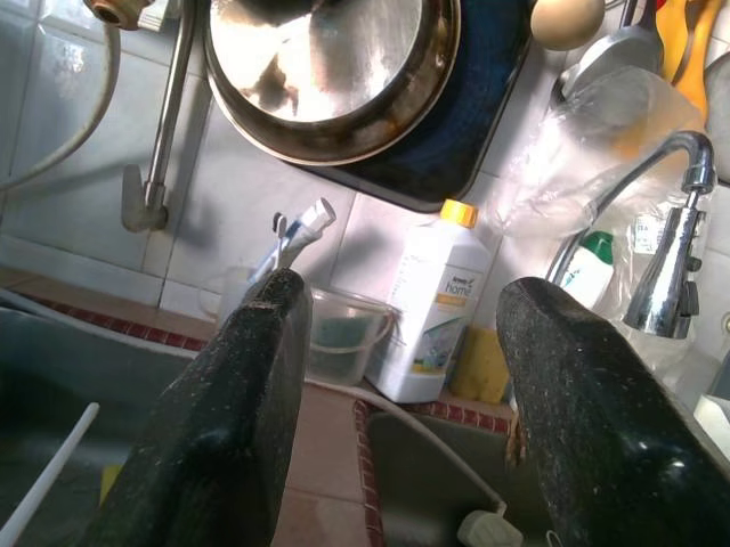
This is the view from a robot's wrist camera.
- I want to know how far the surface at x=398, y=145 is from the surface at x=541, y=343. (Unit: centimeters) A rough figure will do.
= 45
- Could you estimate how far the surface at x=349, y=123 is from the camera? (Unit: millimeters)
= 470
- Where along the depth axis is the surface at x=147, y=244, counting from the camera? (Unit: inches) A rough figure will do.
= 22
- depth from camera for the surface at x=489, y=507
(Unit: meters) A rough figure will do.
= 0.55
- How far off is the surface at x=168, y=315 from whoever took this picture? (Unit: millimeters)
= 549
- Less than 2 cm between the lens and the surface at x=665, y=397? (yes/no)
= no
